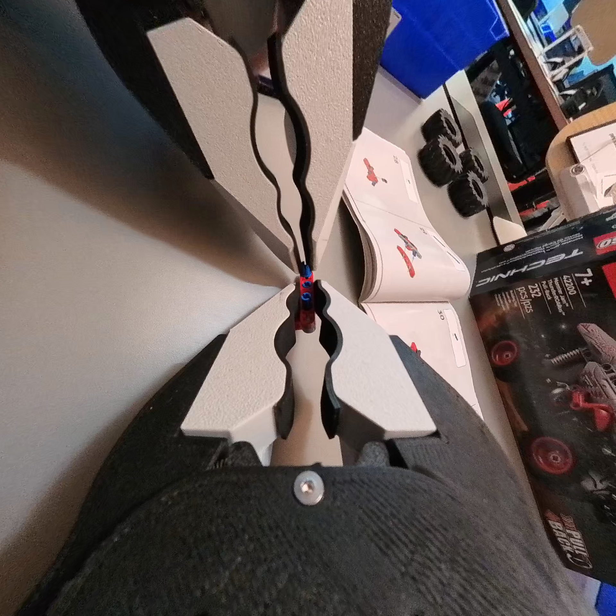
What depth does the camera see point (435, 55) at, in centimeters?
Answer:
approximately 32.3 centimeters
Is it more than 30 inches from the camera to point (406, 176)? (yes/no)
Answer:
no
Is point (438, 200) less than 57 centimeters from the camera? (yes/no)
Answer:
yes
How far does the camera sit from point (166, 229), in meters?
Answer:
approximately 0.128 meters
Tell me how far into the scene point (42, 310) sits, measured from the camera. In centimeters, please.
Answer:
approximately 9.5 centimeters
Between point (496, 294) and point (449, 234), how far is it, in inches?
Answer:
approximately 3.5 inches
